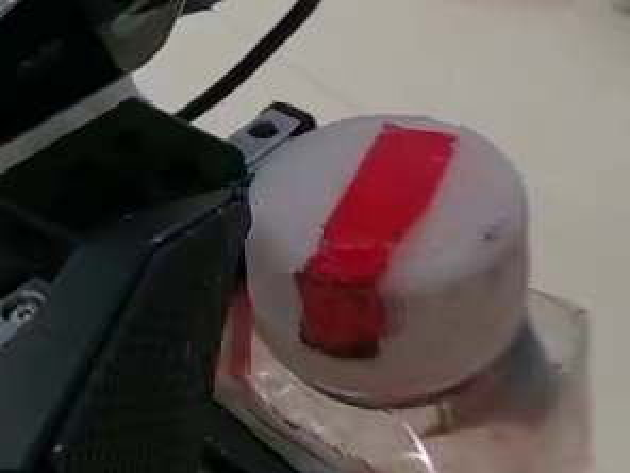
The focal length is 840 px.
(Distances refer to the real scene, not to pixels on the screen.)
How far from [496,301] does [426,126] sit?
0.030 metres

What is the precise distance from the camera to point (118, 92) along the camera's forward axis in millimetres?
172

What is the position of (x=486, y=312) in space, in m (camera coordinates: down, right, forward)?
(0.010, 0.023, 0.111)

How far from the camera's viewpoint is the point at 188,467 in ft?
0.278

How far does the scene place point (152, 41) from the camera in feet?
0.526

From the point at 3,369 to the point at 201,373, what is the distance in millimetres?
23

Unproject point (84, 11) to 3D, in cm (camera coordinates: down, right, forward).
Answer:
(-3.4, -3.5, 13.1)

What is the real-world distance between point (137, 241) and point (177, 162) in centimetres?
8.9

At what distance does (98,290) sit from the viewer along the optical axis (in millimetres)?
76

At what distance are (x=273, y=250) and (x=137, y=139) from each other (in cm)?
7.1

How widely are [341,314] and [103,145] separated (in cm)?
8.0

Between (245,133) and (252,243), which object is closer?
(252,243)

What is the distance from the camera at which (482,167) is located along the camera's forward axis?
0.378ft

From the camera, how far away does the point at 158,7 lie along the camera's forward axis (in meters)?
0.147

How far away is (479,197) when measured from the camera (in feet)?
0.363

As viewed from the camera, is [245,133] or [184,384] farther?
[245,133]

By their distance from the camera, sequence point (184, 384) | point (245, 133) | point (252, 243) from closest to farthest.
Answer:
point (184, 384), point (252, 243), point (245, 133)

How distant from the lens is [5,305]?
16.5 centimetres

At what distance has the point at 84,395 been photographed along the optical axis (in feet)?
0.219

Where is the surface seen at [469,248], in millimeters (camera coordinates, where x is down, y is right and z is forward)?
(2, 19, 105)

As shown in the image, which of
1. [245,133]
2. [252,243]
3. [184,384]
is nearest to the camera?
[184,384]
